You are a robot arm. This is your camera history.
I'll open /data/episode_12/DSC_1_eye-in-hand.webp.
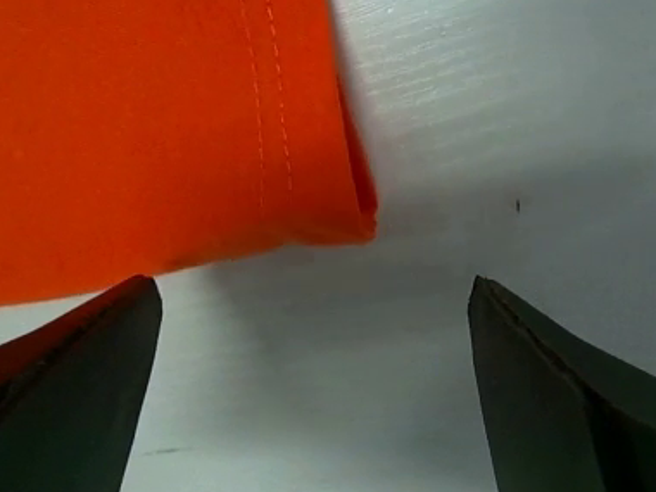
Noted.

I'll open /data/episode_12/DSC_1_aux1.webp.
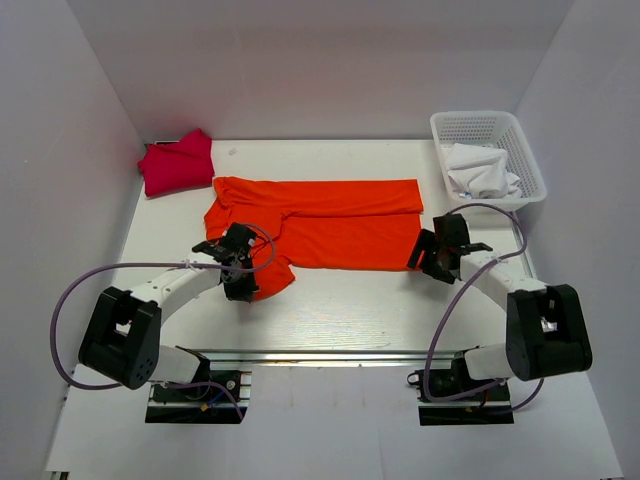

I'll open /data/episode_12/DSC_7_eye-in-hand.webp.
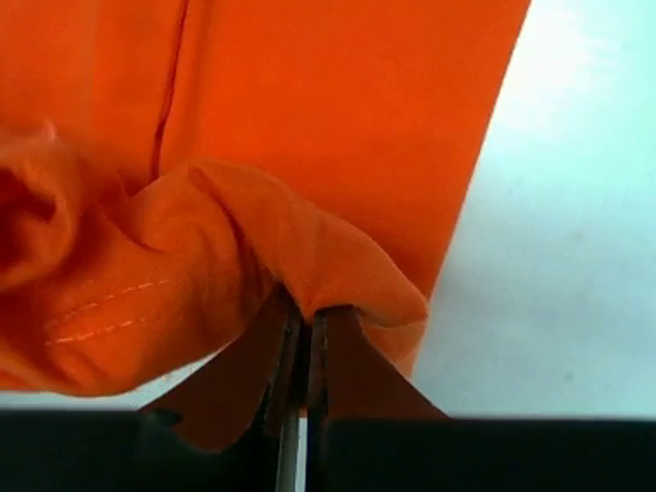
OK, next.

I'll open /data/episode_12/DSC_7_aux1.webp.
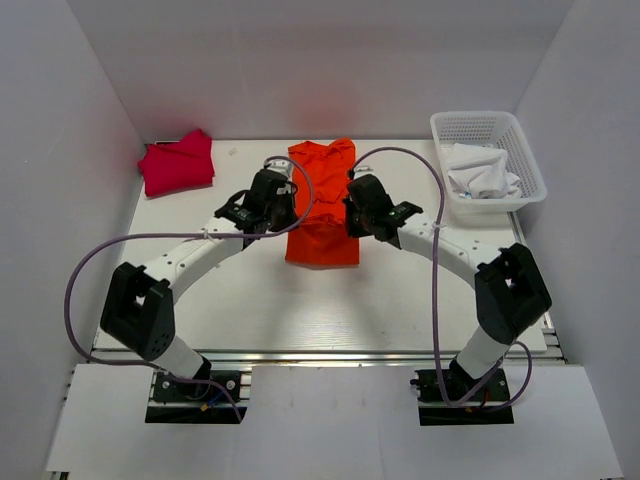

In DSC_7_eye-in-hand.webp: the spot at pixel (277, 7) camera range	242 mm
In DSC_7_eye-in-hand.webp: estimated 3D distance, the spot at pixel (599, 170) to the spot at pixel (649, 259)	37 mm
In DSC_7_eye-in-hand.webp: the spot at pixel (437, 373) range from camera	257 mm
